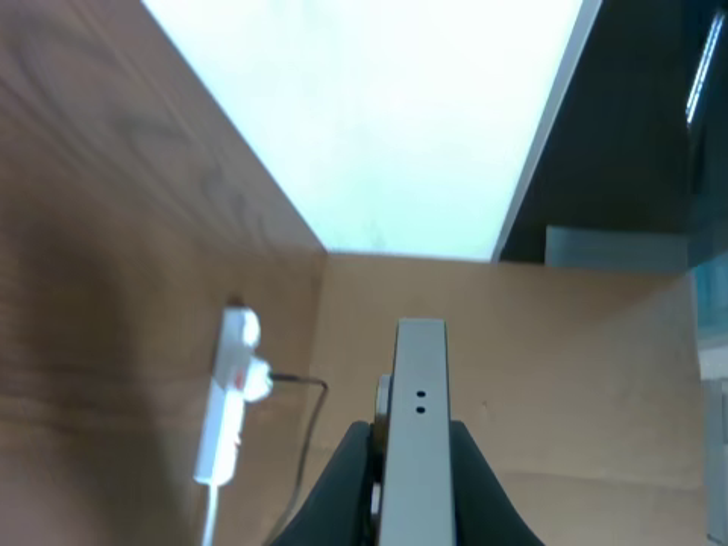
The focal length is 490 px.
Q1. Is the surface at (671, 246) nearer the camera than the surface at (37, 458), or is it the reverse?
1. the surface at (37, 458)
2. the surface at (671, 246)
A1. 1. the surface at (37, 458)

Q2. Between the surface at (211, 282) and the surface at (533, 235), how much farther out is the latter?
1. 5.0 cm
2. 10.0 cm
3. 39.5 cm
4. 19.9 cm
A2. 3. 39.5 cm

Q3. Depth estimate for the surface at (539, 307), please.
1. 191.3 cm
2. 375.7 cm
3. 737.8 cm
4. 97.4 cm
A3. 4. 97.4 cm

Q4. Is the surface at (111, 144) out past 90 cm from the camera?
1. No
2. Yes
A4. 1. No

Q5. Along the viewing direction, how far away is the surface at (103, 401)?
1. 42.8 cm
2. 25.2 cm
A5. 1. 42.8 cm

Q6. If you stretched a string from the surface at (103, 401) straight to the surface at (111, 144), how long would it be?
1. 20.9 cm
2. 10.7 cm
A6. 1. 20.9 cm

